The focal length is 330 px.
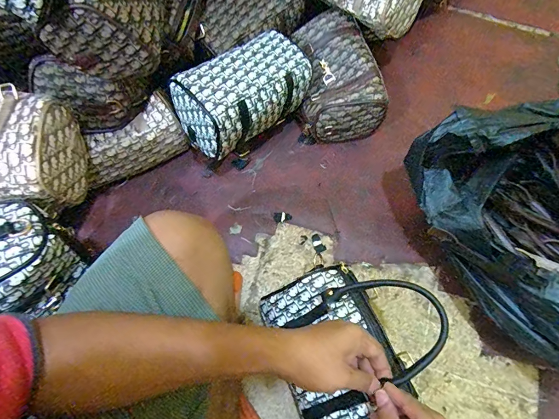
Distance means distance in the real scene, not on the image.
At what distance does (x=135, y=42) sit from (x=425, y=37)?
0.670m

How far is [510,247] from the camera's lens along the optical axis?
0.506 m

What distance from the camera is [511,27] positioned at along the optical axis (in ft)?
2.698

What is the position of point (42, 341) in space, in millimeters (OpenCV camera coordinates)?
(-202, 112, 287)

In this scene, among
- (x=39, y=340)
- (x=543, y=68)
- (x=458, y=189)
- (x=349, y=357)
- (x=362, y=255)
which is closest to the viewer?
(x=39, y=340)

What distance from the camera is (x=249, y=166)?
0.670 m

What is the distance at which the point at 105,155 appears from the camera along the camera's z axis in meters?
0.574

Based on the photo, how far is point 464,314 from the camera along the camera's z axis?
587mm

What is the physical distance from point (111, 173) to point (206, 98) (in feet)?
0.815

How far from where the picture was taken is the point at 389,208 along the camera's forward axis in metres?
0.636

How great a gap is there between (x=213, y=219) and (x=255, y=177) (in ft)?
0.389

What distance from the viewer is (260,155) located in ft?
2.240

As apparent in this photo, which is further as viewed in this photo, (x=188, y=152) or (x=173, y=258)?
(x=188, y=152)

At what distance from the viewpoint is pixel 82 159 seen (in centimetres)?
52.6

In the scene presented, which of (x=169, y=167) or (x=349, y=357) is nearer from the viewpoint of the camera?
(x=349, y=357)

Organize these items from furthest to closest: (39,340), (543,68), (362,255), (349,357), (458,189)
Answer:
(543,68), (362,255), (458,189), (349,357), (39,340)

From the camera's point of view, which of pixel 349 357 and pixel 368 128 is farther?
pixel 368 128

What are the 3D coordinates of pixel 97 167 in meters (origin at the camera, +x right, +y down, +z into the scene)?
(-0.315, -0.074, 0.581)

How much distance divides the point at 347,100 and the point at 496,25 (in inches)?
21.76

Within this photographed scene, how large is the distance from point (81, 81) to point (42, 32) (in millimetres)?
84

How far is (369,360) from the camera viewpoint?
0.372m

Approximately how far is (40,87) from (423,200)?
63.2 centimetres

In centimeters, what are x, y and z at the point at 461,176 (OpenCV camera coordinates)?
(29.2, -5.4, 52.8)
